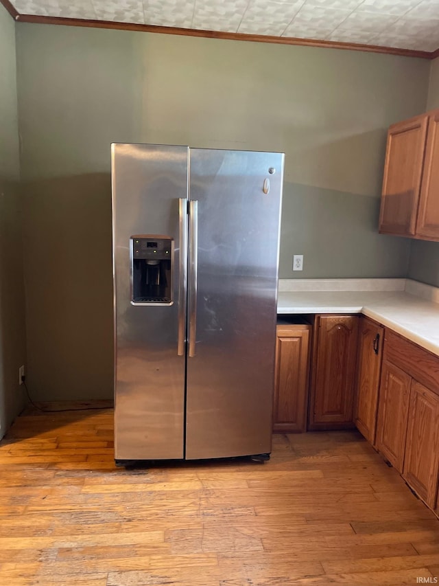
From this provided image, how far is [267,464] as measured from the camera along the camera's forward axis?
2480mm

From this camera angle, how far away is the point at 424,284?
2.97m

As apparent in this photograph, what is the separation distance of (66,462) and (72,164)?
1.82m

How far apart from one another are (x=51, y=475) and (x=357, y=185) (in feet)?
8.64

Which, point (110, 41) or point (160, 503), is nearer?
point (160, 503)

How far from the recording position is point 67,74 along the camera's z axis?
2.77m

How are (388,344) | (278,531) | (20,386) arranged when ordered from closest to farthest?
1. (278,531)
2. (388,344)
3. (20,386)

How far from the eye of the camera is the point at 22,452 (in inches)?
99.0

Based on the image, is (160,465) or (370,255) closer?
(160,465)

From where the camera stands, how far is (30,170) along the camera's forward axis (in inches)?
111

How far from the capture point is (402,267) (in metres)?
3.21

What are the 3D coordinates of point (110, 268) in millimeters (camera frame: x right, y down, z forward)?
(-741, -167, 2979)

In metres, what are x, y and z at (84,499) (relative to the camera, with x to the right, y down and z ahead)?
(-0.66, 1.00, 2.14)

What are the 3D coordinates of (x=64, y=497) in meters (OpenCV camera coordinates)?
(-0.76, 1.00, 2.15)

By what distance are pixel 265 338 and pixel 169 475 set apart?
35.5 inches

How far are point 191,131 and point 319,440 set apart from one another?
2.14 m

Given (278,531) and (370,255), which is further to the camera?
(370,255)

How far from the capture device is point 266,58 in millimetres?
2873

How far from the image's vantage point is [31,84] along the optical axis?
276 centimetres

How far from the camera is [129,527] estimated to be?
1.96 m

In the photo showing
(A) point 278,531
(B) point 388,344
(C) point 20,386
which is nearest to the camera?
(A) point 278,531

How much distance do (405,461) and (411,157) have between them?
5.73 feet

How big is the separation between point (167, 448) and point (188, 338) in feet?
2.07
